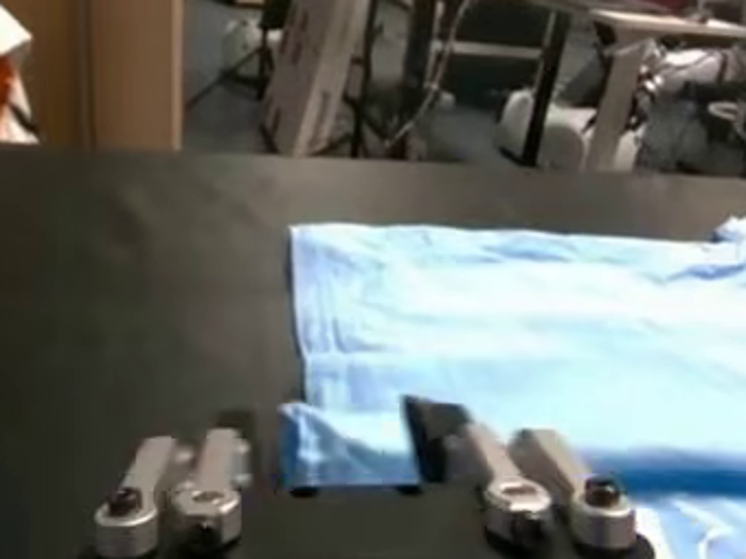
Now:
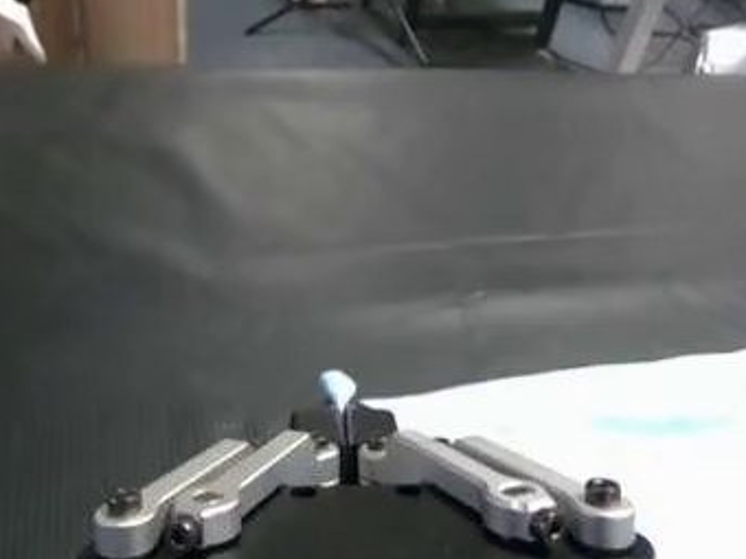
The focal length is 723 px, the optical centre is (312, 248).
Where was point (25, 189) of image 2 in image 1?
[6, 212]
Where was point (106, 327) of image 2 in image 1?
[48, 285]
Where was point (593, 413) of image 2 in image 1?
[392, 345]
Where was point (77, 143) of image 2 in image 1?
[50, 189]
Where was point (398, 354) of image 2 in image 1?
[256, 309]
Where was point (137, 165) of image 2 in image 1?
[91, 202]
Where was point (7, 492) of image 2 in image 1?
out of view
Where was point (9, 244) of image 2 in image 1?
out of view
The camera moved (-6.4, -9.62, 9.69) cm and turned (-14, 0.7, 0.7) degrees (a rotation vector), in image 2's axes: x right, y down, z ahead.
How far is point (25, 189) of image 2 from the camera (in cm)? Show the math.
Match in image 1: (6, 212)
Lens distortion: small
With the camera's turn undone = (6, 212) rotated by (14, -0.7, -0.7) degrees = (-20, 32)
Shift in y = 32 − 189 = -157 px
Pixels from centre = 32 − 248 = -216 px
Depth = (focal length × move down − pixels from centre × move ahead) / shift = (723 × (-9.62) − (-216) × 9.69) / (-157) = (-6955.26 − (-2093.04)) / (-157) = -4862.22 / (-157) = 31.0 cm
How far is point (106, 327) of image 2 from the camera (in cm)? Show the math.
Match in image 1: (48, 285)
Lens distortion: small
With the camera's turn undone = (48, 285) rotated by (14, -0.7, -0.7) degrees = (33, 110)
Shift in y = 110 − 327 = -217 px
Pixels from centre = 110 − 248 = -138 px
Depth = (focal length × move down − pixels from centre × move ahead) / shift = (723 × (-9.62) − (-138) × 9.69) / (-217) = (-6955.26 − (-1337.22)) / (-217) = -5618.04 / (-217) = 25.9 cm
